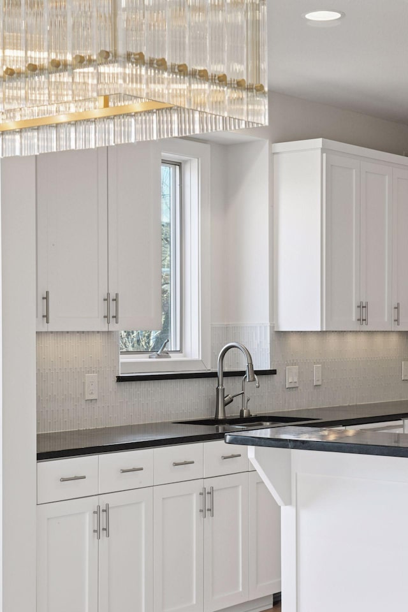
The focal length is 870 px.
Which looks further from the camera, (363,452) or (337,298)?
(337,298)

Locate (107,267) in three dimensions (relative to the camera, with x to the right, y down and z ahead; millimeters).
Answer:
(-444, -177, 3996)

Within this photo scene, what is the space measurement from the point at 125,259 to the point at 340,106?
2.06 metres

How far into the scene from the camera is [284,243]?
506 cm

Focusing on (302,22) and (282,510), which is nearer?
(282,510)

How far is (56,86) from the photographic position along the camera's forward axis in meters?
1.64

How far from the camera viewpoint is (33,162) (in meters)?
3.36

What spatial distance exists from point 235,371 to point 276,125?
1.46 m

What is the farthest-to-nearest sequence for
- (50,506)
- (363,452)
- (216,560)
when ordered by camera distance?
(216,560)
(50,506)
(363,452)

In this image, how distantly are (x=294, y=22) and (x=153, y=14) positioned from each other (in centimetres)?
244

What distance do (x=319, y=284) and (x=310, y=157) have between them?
72cm

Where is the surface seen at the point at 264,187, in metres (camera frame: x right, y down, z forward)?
(0.35, -0.69, 5.06)

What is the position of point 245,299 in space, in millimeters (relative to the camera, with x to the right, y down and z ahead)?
(246, -39, 5121)

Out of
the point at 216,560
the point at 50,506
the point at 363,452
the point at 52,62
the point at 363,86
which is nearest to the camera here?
the point at 52,62

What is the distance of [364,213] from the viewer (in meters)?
5.20

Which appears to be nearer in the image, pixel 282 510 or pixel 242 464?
pixel 282 510

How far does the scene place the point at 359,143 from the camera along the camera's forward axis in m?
5.55

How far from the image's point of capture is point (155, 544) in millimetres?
3707

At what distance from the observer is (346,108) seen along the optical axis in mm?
5434

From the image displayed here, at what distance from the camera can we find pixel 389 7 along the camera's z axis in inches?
147

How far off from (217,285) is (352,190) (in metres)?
0.97

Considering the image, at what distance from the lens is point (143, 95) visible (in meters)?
1.57

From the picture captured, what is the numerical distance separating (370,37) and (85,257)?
1.69m
